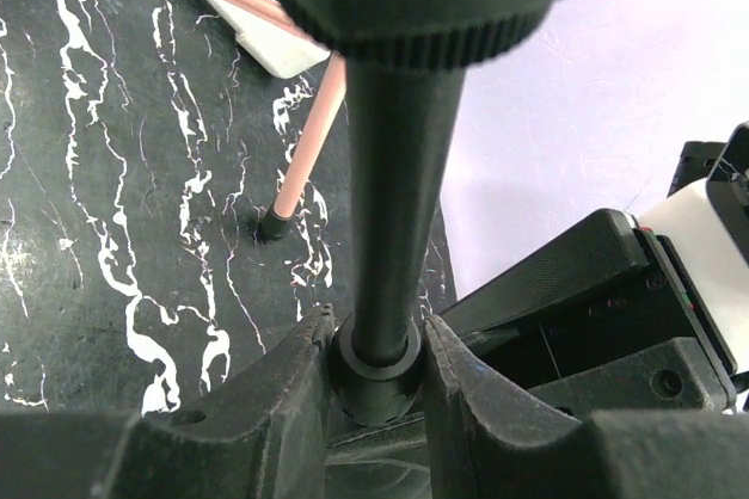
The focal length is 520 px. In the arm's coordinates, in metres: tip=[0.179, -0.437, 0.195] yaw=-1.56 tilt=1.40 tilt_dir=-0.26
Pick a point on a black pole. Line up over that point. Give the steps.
Black pole: at (404, 103)
Spot straight below the gripper: (66, 376)
Offset right in the image ≈ -0.083 m (as if seen from straight overhead; perspective puts the point's pixel right of the landing spot)
Offset up in the image ≈ -0.003 m
Image right, in the arm's axes = (cos(yaw), sin(yaw)) = (cos(-1.56), sin(-1.56)) = (0.011, -1.000)
Image up, in the arm's axes = (-sin(yaw), cos(yaw)) = (1.000, 0.011)
Move = offset right × image right + offset up × image up = -0.083 × (0.011, -1.000) + (-0.003) × (1.000, 0.011) = (-0.004, 0.083) m
Target = tip + move = (0.179, -0.437) + (-0.004, 0.083) = (0.175, -0.354) m
Length of the move = √((-0.004)² + 0.083²) = 0.083 m
Lined up before the move (within 0.02 m)? 0.083 ≥ 0.02, so no
